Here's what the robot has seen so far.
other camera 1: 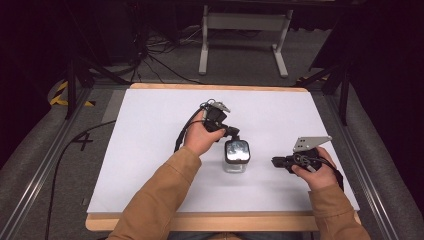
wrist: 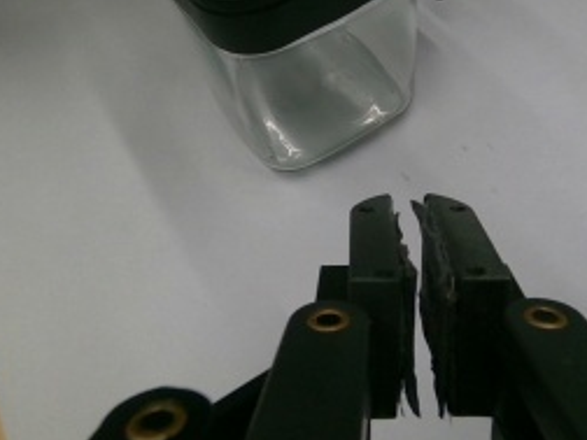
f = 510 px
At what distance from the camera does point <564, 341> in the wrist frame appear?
6.1 cm
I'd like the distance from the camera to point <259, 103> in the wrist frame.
16.7 cm
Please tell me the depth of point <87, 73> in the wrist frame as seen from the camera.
24.7 cm
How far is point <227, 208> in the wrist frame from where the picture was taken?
19.9 cm
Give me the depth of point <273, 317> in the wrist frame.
17.5 cm
